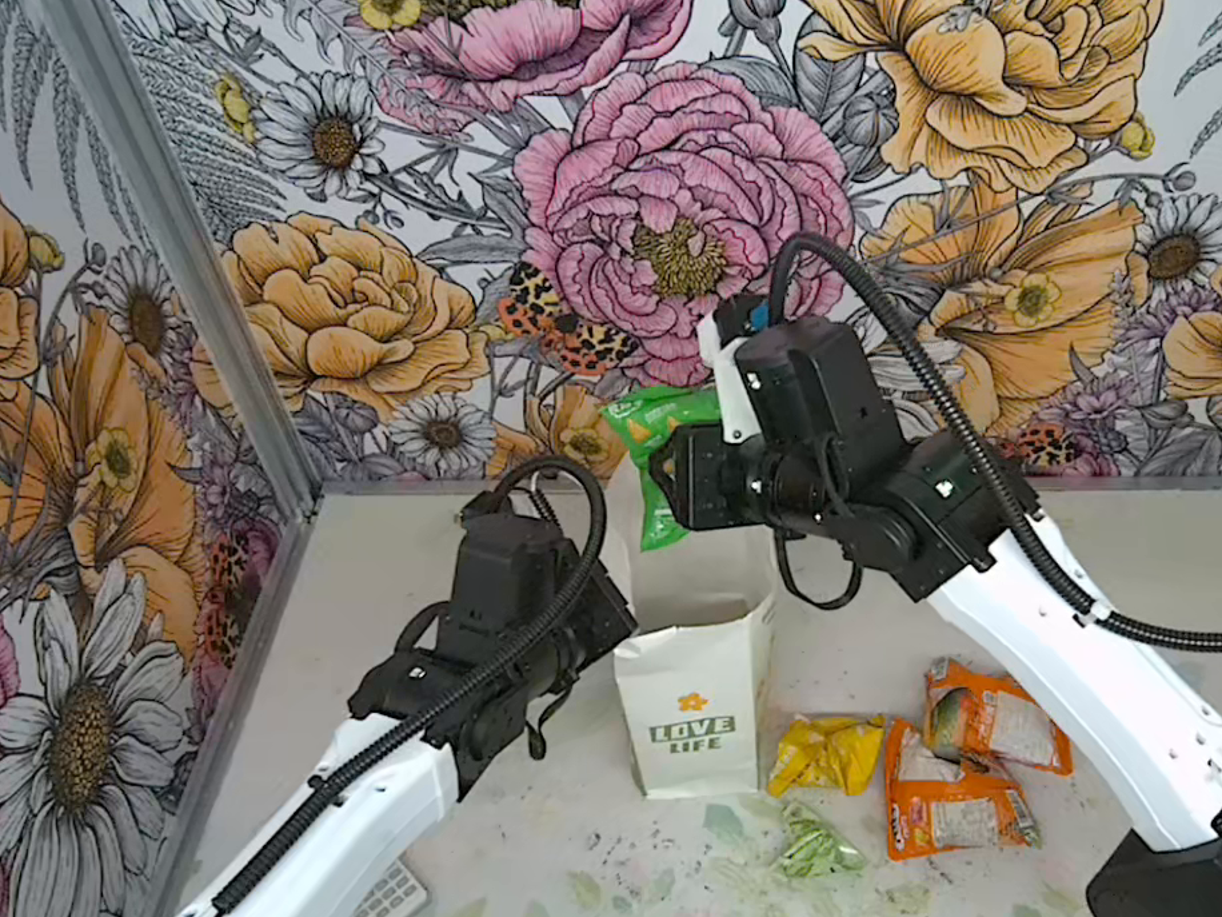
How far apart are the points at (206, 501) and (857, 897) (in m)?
0.781
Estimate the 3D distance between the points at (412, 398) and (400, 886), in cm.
56.6
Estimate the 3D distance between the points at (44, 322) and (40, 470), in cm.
12.0
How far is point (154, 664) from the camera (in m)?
0.975
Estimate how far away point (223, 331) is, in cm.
106.8
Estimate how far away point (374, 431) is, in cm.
121.7
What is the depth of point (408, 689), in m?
0.590
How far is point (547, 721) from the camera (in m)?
0.718
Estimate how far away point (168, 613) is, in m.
0.993
